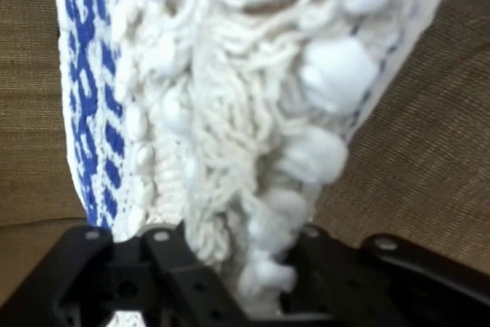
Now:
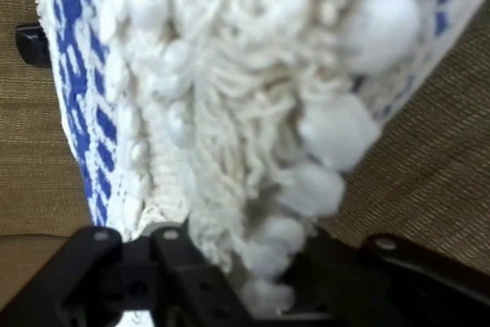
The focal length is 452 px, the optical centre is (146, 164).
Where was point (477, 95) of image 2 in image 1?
[432, 45]
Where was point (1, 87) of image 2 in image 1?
[44, 80]
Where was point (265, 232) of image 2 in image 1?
moved
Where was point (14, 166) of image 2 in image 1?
[53, 152]
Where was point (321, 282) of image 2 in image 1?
on the gripper
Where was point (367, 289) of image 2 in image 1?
on the gripper
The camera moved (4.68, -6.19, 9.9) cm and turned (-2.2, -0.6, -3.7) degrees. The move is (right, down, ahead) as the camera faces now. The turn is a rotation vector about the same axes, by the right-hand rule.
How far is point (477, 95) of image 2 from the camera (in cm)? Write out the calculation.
In image 1: (432, 45)
Lens distortion: small
Corrected for the turn = (432, 45) rotated by (2.2, 0.6, 3.7) degrees = (449, 45)
Shift in y = 45 - 95 = -50 px
Pixels from centre = 45 - 164 = -119 px
Depth = (focal length * move down - pixels from centre * move ahead) / shift = (452 * (-6.19) - (-119) * 9.9) / (-50) = (-2797.88 - (-1178.1)) / (-50) = -1619.78 / (-50) = 32.4 cm
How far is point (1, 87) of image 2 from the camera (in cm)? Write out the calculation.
In image 1: (44, 80)
Lens distortion: small
Corrected for the turn = (44, 80) rotated by (2.2, 0.6, 3.7) degrees = (54, 56)
Shift in x = 54 - 1 = 53 px
Pixels from centre = 54 - 146 = -92 px
Depth = (focal length * move right - pixels from centre * move ahead) / shift = (452 * 4.68 - (-92) * 9.9) / 53 = (2115.36 - (-910.8)) / 53 = 3026.16 / 53 = 57.1 cm
